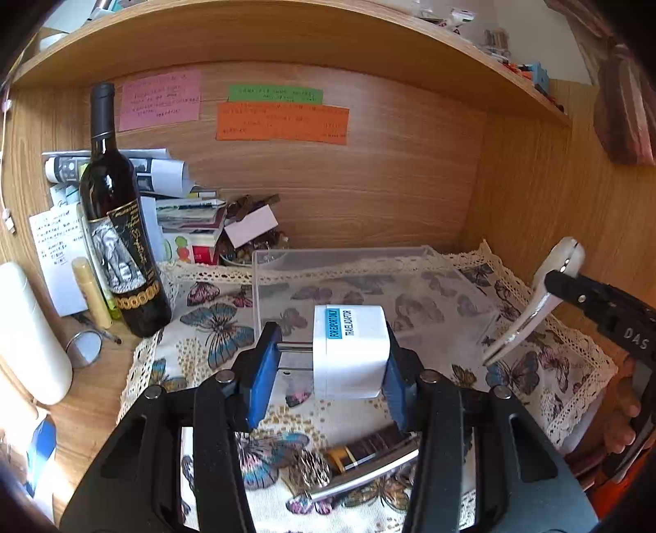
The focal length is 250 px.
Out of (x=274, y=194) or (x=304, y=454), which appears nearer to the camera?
(x=304, y=454)

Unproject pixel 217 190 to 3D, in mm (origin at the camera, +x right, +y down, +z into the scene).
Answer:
(-177, -120, 363)

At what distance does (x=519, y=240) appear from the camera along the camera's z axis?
14.64 inches

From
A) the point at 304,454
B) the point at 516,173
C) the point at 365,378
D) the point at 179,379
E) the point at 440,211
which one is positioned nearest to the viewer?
the point at 365,378

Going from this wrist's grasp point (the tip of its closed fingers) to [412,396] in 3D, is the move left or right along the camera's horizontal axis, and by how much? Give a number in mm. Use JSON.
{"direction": "right", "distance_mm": 26}

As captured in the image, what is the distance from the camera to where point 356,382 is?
92mm

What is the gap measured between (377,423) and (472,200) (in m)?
0.50

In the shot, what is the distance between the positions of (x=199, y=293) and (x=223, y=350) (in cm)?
9.7

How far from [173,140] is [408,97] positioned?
1.291 ft

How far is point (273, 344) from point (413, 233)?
46.3 centimetres

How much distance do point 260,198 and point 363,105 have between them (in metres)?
0.23

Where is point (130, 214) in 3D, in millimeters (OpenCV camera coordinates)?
(-192, -49, 185)

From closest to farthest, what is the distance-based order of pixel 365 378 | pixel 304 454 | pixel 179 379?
pixel 365 378 < pixel 304 454 < pixel 179 379

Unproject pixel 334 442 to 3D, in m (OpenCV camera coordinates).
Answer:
(0.005, 0.149, 0.174)

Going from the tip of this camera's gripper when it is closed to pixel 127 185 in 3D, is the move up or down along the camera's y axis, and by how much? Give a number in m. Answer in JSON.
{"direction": "up", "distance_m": 0.111}

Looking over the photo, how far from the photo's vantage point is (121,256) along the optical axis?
187 mm

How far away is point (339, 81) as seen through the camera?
12.48 inches

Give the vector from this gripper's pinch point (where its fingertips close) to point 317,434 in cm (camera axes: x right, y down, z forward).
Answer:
(-0.8, 10.9, 4.8)

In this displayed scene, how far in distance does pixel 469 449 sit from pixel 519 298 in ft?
1.09

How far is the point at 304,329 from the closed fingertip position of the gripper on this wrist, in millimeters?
165

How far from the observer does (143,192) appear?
235mm

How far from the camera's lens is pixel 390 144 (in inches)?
15.53

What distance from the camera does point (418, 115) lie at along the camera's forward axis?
1.227 feet

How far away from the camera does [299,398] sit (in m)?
0.21

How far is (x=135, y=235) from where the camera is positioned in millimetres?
197

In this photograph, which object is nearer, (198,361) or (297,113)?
(198,361)

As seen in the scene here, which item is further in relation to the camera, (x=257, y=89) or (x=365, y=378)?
(x=257, y=89)
